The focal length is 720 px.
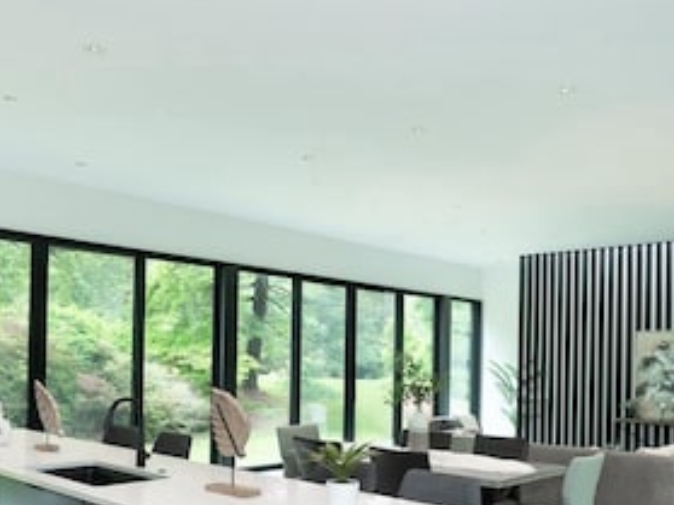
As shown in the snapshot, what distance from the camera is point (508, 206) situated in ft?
25.2

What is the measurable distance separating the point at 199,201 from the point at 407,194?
2.24 m

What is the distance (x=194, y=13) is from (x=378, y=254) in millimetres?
7003

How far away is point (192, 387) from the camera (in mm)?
7992

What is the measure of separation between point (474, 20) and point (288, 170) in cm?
306

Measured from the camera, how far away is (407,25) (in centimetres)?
378

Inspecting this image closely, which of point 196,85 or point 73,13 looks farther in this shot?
point 196,85

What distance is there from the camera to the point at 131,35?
157 inches

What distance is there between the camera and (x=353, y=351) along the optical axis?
10.0 m

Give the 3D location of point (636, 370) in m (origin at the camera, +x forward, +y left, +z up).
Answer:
(9.90, -4.17, -1.67)

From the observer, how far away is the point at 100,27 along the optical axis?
154 inches

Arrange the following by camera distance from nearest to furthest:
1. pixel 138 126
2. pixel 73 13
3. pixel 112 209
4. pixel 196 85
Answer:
pixel 73 13
pixel 196 85
pixel 138 126
pixel 112 209

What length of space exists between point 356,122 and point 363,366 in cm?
560

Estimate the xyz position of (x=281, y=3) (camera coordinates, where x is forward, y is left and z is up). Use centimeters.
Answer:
(362, 26, 115)

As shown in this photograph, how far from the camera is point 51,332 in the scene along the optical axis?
688cm

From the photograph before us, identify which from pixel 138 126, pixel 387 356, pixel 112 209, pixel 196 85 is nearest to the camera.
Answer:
pixel 196 85

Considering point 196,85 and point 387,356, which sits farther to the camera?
point 387,356

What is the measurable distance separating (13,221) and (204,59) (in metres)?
3.39

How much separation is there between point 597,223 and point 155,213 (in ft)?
16.3

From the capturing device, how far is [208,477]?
3307mm

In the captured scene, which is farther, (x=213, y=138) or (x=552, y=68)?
(x=213, y=138)

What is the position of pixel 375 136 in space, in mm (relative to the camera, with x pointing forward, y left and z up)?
(5519, -287, 824)

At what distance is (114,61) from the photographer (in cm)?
433
